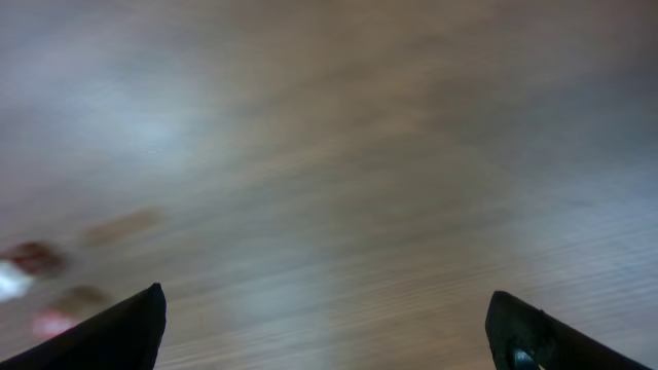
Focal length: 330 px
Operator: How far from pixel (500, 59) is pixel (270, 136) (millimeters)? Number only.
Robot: 170
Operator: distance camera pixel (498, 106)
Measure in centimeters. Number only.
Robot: 23.3
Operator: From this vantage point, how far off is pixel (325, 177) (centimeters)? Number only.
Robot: 26.2
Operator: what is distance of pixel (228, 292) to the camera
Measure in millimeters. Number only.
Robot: 304
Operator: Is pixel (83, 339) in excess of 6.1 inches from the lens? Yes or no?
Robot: No
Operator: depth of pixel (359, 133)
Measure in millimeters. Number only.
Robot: 248
